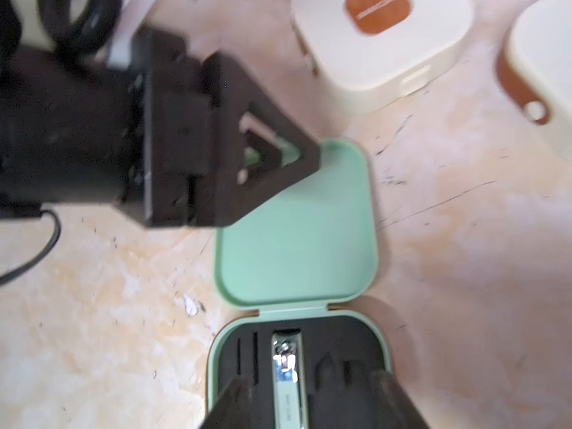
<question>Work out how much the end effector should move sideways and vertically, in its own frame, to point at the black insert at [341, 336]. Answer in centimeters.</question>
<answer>2.0 centimeters right / 5.1 centimeters down</answer>
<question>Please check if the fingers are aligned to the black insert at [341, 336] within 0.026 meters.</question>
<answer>no</answer>
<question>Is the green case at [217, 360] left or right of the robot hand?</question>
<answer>left</answer>
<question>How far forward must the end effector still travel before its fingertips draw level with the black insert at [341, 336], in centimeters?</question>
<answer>around 7.7 centimeters</answer>
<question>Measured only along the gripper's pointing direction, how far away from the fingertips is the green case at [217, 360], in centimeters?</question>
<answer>around 7.8 centimeters</answer>
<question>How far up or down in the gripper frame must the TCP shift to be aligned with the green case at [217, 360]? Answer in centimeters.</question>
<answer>7.1 centimeters down</answer>
